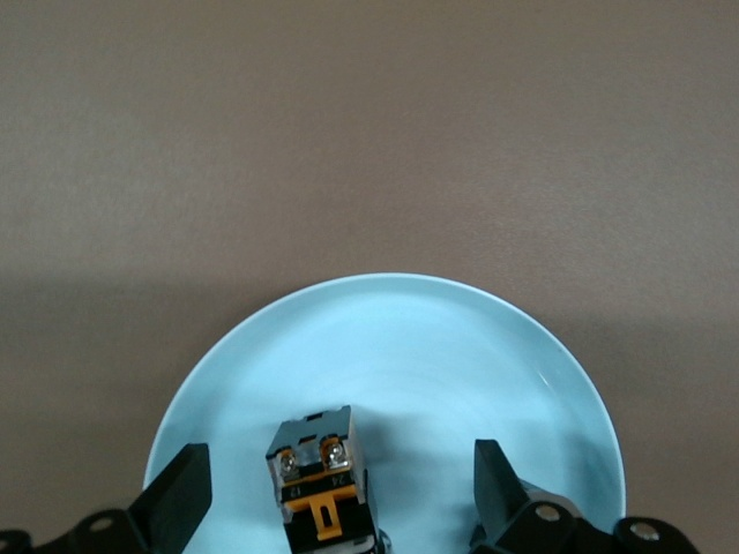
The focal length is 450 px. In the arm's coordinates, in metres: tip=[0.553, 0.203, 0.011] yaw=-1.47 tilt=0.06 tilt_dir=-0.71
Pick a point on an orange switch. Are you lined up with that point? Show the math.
Orange switch: at (321, 478)
Going straight down, the gripper lands at: (345, 451)
Offset right in the picture ≈ -0.007 m
Offset up in the picture ≈ -0.004 m
Picture right, in the arm's axes = (cos(yaw), sin(yaw)) = (cos(-1.47), sin(-1.47)) = (0.101, -0.995)
Picture up, in the arm's axes = (-sin(yaw), cos(yaw)) = (0.995, 0.101)
Move = offset right × picture right + offset up × picture up = -0.007 × (0.101, -0.995) + (-0.004) × (0.995, 0.101) = (-0.005, 0.007) m
Goal = tip + move = (0.553, 0.203) + (-0.005, 0.007) = (0.548, 0.210) m
Distance to move = √((-0.005)² + 0.007²) = 0.009 m
Lined up (within 0.02 m)? 0.009 < 0.02, so yes
